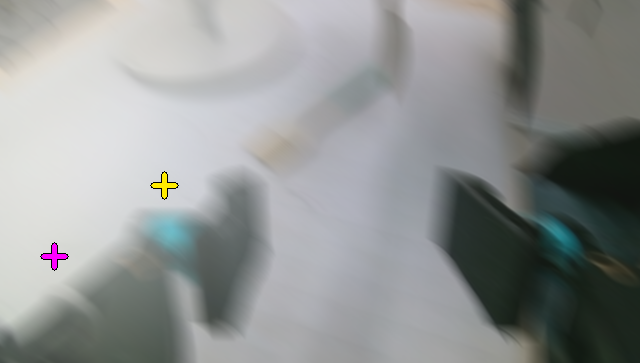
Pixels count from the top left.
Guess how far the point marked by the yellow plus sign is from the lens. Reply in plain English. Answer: From the look of it, the point marked by the yellow plus sign is 10.4 inches from the camera.
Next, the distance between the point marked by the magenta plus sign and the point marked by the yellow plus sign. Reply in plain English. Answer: The point marked by the yellow plus sign lies at a distance from the point marked by the magenta plus sign of about 3.4 inches.
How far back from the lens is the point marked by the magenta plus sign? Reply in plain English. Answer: The point marked by the magenta plus sign sits 8.9 inches from the camera.
